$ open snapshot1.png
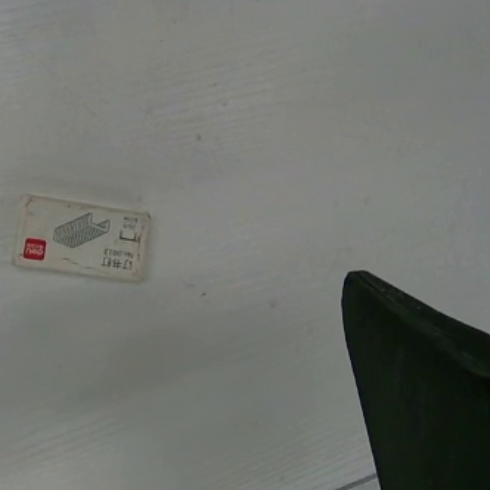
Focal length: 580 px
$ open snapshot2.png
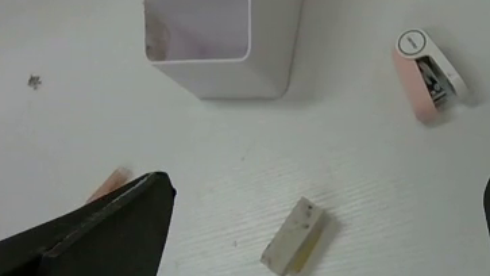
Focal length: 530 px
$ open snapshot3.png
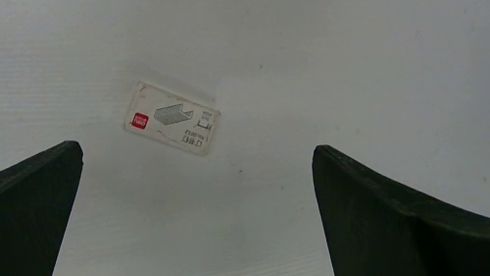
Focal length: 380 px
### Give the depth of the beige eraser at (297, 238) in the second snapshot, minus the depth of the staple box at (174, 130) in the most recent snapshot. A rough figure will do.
134 mm

